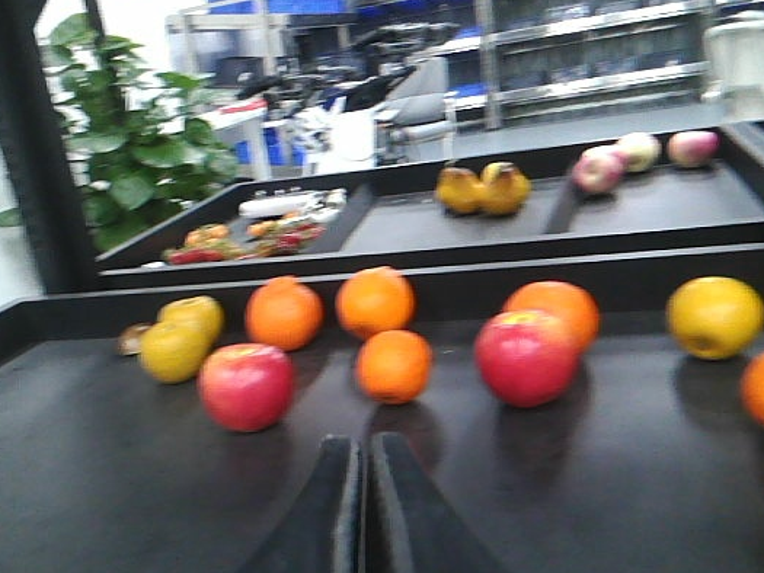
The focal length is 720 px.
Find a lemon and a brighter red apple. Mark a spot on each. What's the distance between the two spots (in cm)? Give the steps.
Lemon: at (716, 313), depth ≈ 71.0 cm
Brighter red apple: at (248, 378), depth ≈ 72.6 cm
Gap in the image plane ≈ 46.7 cm
Depth gap = 72.6 - 71.0 = 1.6 cm
Total distance = √(gap in the image plane² + depth gap²) = √(46.7² + 1.6²) = 46.7 cm
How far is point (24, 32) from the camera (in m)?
1.07
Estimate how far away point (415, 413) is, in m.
0.74
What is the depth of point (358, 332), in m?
0.91
